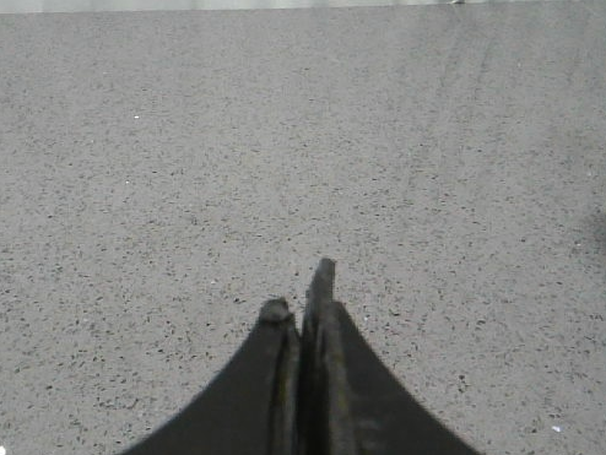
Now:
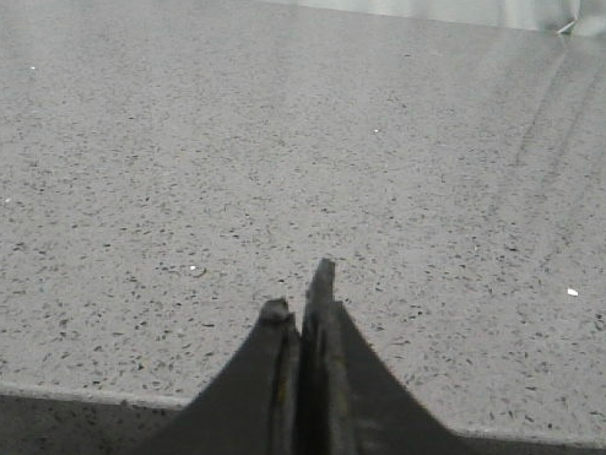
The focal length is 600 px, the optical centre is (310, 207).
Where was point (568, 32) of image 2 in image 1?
[461, 1]
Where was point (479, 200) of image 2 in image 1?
[374, 258]
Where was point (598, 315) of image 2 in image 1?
[467, 375]
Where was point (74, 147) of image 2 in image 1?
[5, 268]
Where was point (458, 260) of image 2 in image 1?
hidden
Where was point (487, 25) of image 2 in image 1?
[385, 4]
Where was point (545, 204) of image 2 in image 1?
[430, 250]
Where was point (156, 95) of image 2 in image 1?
[72, 176]
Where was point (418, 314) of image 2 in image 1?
hidden
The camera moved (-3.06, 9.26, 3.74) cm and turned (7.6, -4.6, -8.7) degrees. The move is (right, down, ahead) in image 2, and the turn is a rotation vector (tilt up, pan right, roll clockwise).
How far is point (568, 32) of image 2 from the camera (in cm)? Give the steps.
Match in image 1: (461, 1)
Lens distortion: small
With the camera's turn undone = (461, 1) rotated by (-7.6, 4.6, 8.7) degrees = (531, 111)
Parallax in y = 111 - 32 = 79 px
Pixels from centre = 111 - 207 = -96 px
Depth = (focal length · move down - pixels from centre · move ahead) / parallax = (600 · 9.26 - (-96) · 3.74) / 79 = (5556 - (-359.04)) / 79 = 5915.04 / 79 = 74.9 cm
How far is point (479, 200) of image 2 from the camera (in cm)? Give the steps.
Match in image 1: (374, 258)
Lens distortion: small
With the camera's turn undone = (374, 258) rotated by (-7.6, 4.6, 8.7) degrees = (410, 354)
Parallax in y = 354 - 200 = 154 px
Pixels from centre = 354 - 207 = 147 px
Depth = (focal length · move down - pixels from centre · move ahead) / parallax = (600 · 9.26 - 147 · 3.74) / 154 = (5556 - 549.78) / 154 = 5006.22 / 154 = 32.5 cm
